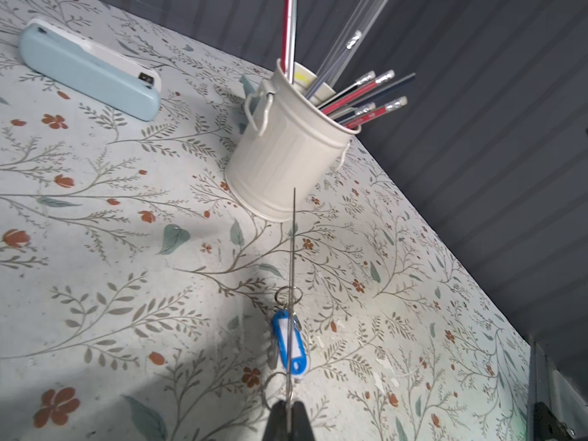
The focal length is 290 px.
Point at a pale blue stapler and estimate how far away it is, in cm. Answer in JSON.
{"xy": [75, 61], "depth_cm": 23.9}
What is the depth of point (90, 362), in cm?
15.1
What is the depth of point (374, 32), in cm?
67.6
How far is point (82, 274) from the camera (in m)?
0.173
